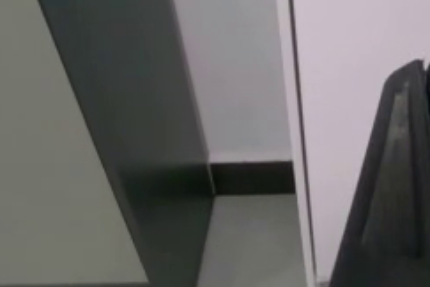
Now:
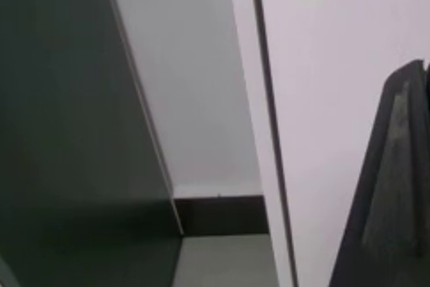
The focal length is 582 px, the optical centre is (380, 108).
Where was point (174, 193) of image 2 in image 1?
[209, 159]
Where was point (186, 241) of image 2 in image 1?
[218, 199]
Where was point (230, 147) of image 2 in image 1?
[254, 122]
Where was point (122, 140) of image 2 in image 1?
[178, 113]
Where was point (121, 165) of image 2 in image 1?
[176, 131]
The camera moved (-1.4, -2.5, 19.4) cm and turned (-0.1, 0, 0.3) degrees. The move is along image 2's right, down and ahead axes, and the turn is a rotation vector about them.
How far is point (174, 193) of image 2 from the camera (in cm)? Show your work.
In image 1: (209, 159)
Lens distortion: small
Without the rotation = (209, 159) rotated by (0.1, 0, -0.3) degrees = (209, 159)
Shift in x = 209 - 174 = 35 px
Pixels from centre = 209 - 380 = -171 px
Depth = (focal length * move right - pixels from centre * move ahead) / shift = (582 * (-1.4) - (-171) * 19.4) / 35 = (-814.8 - (-3317.4)) / 35 = 2502.6 / 35 = 71.5 cm
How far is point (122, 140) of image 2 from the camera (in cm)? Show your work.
In image 1: (178, 113)
Lens distortion: small
Without the rotation = (178, 113) rotated by (0.1, 0, -0.3) degrees = (178, 113)
Shift in x = 178 - 122 = 56 px
Pixels from centre = 178 - 380 = -202 px
Depth = (focal length * move right - pixels from centre * move ahead) / shift = (582 * (-1.4) - (-202) * 19.4) / 56 = (-814.8 - (-3918.8)) / 56 = 3104 / 56 = 55.4 cm
